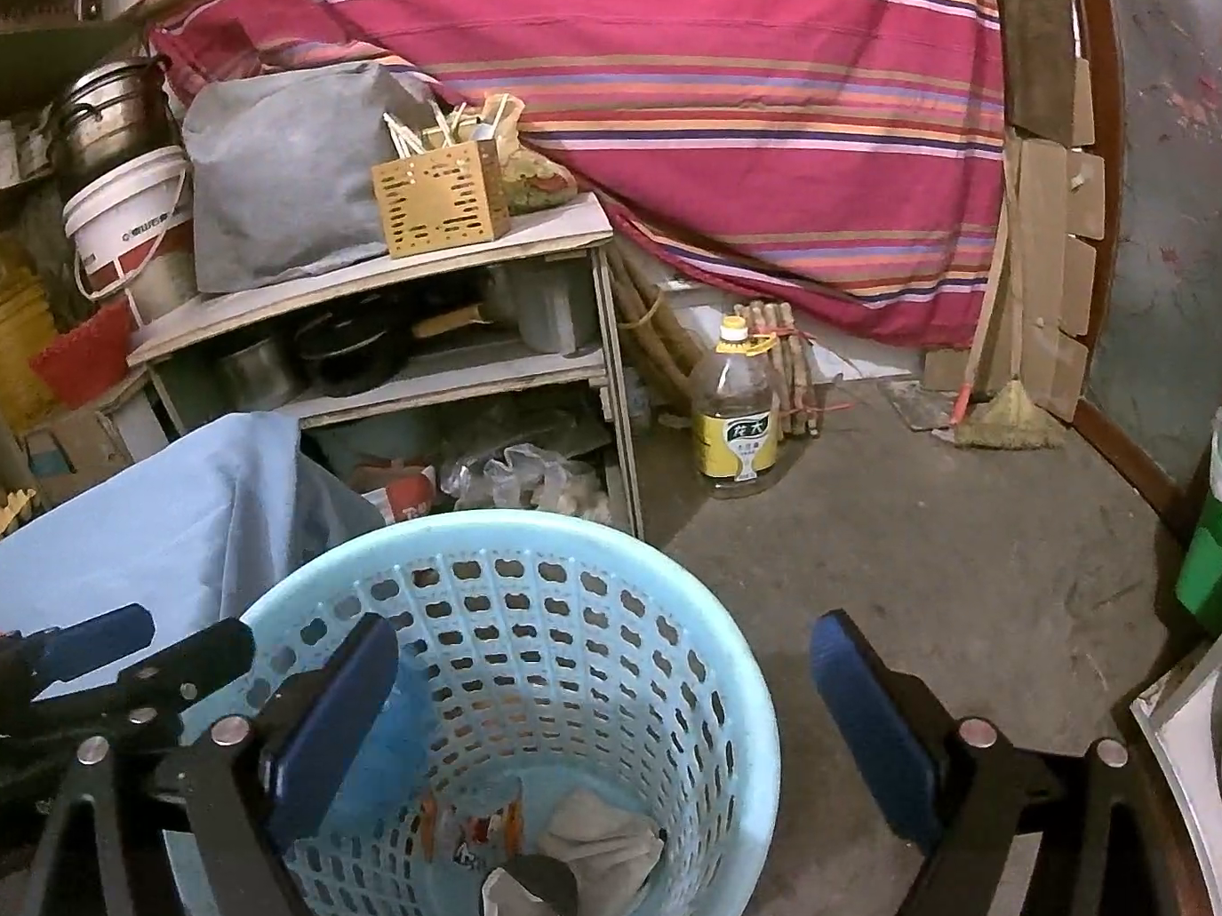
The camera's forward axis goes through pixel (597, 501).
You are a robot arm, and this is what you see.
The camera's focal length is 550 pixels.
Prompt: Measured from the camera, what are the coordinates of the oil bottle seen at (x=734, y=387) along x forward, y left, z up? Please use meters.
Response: (0.939, -0.240, 0.146)

